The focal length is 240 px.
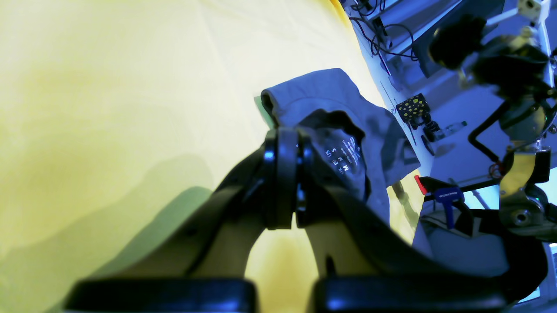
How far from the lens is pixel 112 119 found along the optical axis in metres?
0.130

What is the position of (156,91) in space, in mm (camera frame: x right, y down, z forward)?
(-83, -45, 155)

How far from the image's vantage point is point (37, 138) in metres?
0.105

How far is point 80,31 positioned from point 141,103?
5.2 centimetres

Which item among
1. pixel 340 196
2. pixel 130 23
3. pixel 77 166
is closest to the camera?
pixel 340 196

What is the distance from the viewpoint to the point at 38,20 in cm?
12.2

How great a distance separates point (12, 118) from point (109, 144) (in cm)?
3.7

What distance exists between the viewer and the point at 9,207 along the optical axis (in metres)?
0.091

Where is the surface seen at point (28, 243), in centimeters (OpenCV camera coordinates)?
(-10.0, 3.3, 9.1)

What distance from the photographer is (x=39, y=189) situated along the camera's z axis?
9.9cm

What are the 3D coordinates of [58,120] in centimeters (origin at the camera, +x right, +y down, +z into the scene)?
(-10.9, -1.9, 11.3)

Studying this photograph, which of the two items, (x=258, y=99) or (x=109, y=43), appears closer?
(x=109, y=43)

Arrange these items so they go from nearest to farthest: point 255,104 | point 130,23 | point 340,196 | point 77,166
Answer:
point 340,196, point 77,166, point 130,23, point 255,104

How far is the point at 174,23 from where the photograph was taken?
0.190m

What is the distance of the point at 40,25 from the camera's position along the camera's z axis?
0.400ft

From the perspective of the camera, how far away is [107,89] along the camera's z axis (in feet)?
0.440

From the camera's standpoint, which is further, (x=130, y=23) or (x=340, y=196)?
(x=130, y=23)

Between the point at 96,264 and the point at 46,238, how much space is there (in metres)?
0.022

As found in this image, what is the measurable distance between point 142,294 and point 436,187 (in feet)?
2.471

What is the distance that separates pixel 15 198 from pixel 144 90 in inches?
3.31

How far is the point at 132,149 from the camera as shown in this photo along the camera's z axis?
13.1 cm

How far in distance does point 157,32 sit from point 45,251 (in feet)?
0.506
